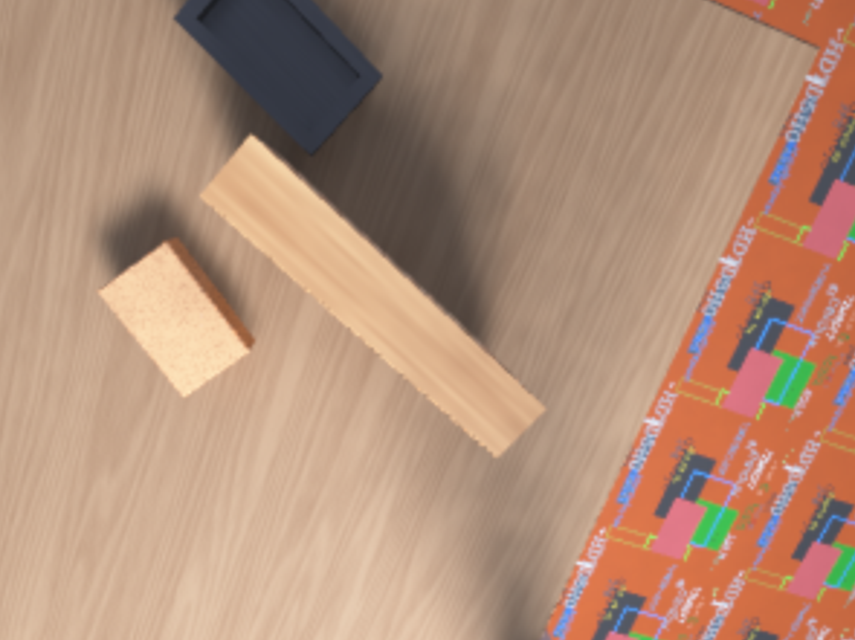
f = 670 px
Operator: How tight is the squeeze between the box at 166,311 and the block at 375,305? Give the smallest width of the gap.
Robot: approximately 4 centimeters
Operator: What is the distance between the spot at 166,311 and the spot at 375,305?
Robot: approximately 12 centimeters
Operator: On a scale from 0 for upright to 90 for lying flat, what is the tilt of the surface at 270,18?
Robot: approximately 89 deg
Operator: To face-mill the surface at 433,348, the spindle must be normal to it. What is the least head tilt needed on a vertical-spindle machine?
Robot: approximately 0 deg
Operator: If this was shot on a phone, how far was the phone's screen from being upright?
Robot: approximately 77 deg
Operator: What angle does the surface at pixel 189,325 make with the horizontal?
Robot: approximately 0 deg
